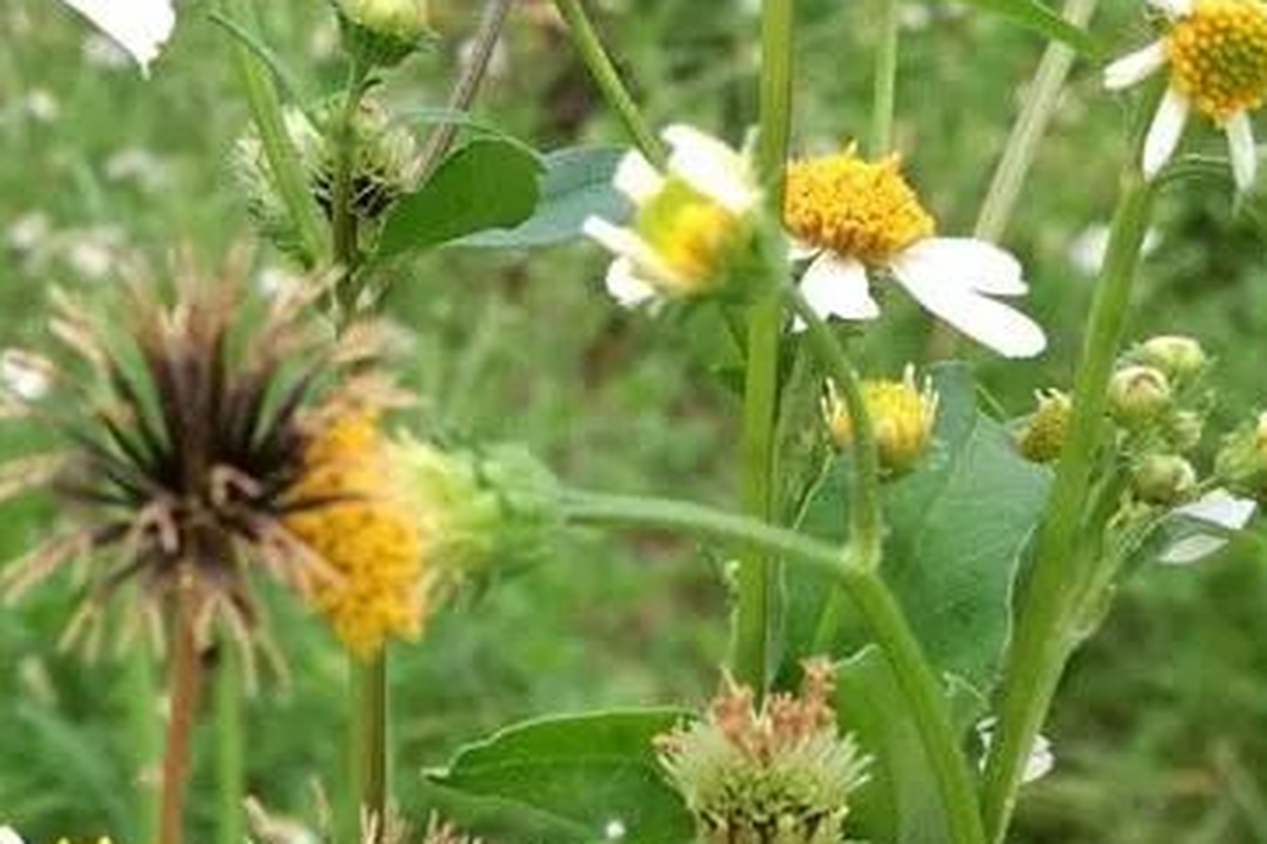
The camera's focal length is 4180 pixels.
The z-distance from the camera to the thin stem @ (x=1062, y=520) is 21.5 centimeters.
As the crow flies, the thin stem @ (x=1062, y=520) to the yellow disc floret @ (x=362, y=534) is 4.6 centimeters.
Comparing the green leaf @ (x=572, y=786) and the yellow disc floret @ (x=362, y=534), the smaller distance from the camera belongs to the yellow disc floret.
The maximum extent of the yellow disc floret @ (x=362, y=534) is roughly 1.1 centimeters.
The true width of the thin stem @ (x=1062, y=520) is 0.2 centimeters.
